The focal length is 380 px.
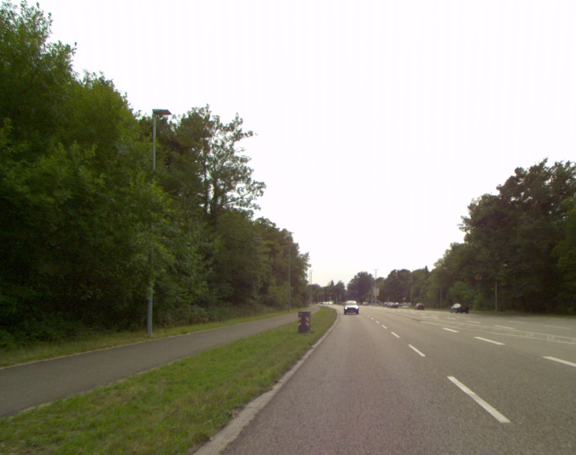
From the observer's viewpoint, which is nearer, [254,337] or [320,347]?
[320,347]

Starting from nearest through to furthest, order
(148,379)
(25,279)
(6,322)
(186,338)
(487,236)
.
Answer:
(148,379)
(6,322)
(25,279)
(186,338)
(487,236)

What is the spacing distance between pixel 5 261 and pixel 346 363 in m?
10.8

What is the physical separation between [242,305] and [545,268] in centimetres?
3684

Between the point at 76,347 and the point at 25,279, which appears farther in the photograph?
the point at 25,279

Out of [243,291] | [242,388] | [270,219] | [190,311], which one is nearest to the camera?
[242,388]

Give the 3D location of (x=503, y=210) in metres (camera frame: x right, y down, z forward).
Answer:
(25.74, -2.20, 43.09)

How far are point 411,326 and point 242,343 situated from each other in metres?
13.5

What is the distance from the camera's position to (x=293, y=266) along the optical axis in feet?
193

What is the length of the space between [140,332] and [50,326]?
4.02m

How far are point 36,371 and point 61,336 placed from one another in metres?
3.41

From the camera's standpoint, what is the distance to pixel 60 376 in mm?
8518

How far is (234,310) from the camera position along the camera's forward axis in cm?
2866

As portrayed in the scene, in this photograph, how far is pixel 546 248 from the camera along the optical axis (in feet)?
123

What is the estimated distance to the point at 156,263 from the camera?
17.6 metres

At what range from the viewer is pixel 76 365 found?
32.0 feet

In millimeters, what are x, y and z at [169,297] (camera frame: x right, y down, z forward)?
(-4896, 3081, 17125)

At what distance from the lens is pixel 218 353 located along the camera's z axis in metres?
12.1

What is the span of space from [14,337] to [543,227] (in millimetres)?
43901

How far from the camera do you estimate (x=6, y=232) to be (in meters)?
12.7

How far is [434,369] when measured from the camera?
8.39m

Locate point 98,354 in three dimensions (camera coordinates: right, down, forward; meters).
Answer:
(-5.25, 3.67, 11.37)

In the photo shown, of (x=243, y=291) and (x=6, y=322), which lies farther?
(x=243, y=291)
